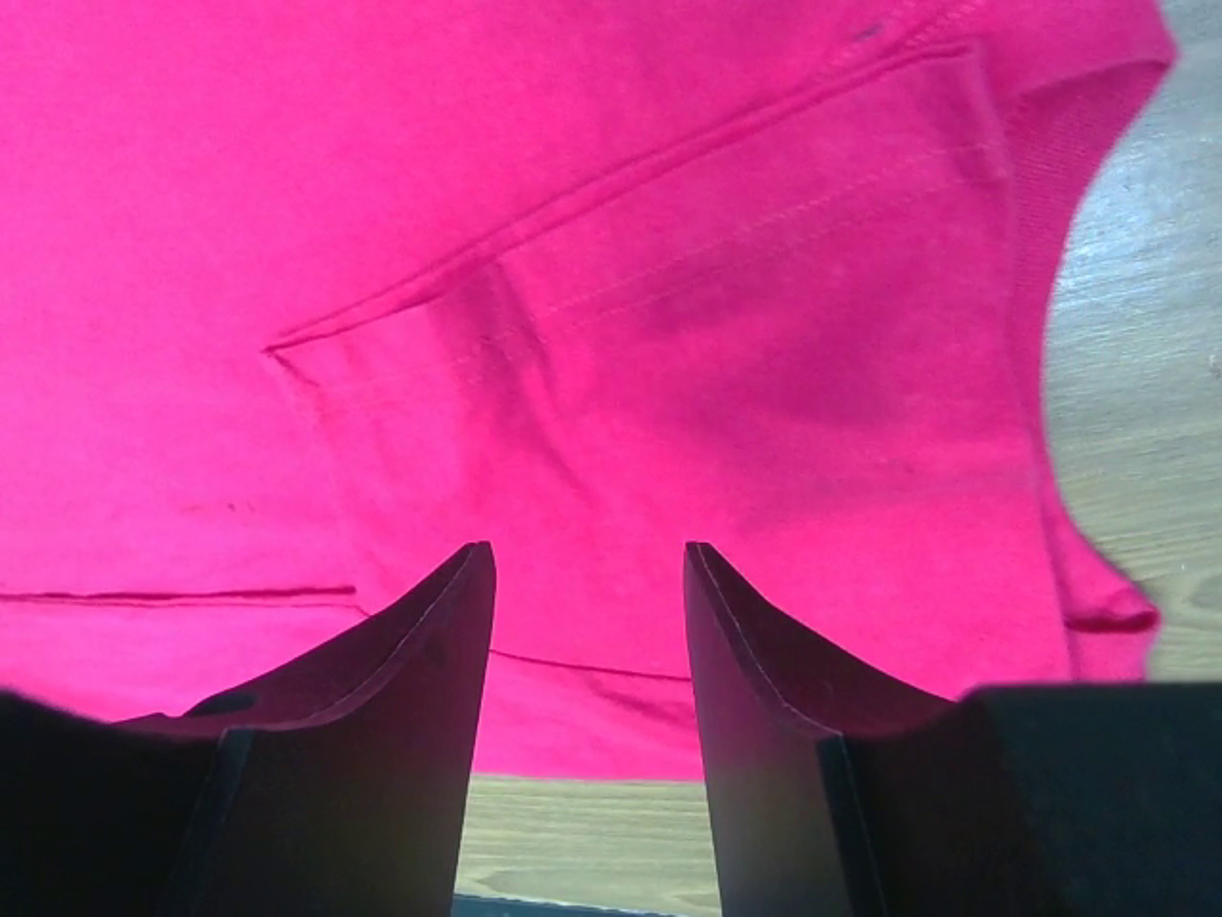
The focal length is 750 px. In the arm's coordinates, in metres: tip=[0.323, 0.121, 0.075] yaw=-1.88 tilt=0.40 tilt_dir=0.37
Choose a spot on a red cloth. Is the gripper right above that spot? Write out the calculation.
Red cloth: pixel (663, 276)
Where the gripper would land: (650, 417)
Gap right in the image ≈ 0.003 m
Gap up in the image ≈ 0.039 m
Image right, in the arm's axes = (cos(yaw), sin(yaw)) = (cos(-1.88), sin(-1.88)) = (-0.304, -0.953)
Image up, in the arm's axes = (-sin(yaw), cos(yaw)) = (0.953, -0.304)
Move = gap right × image right + gap up × image up = 0.003 × (-0.304, -0.953) + 0.039 × (0.953, -0.304) = (0.036, -0.015) m
Target = tip + move = (0.323, 0.121) + (0.036, -0.015) = (0.359, 0.106) m
Distance to move = √(0.036² + (-0.015)²) = 0.039 m
Lined up (within 0.02 m)? 0.039 ≥ 0.02, so no
